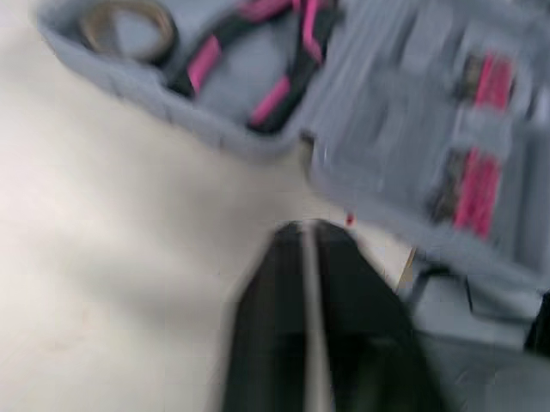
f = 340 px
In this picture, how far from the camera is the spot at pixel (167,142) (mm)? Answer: Roughly 148 mm from the viewpoint.
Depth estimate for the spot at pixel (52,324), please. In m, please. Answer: The depth is 0.114 m.
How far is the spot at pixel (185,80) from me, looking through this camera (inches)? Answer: 5.9 in, roughly.
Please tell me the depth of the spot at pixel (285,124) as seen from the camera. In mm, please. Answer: Estimated at 152 mm.
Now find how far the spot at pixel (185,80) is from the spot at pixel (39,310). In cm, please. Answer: Just about 10.7 cm.
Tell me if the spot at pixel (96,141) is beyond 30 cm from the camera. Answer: no
